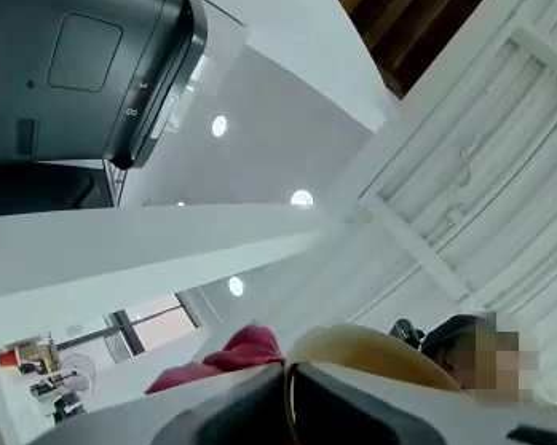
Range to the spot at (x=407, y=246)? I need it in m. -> 1.58
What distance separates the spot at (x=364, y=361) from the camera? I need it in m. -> 0.13
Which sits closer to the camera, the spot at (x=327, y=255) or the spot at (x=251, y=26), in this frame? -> spot at (x=251, y=26)
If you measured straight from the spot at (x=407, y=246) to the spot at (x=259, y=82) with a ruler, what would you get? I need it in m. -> 3.36
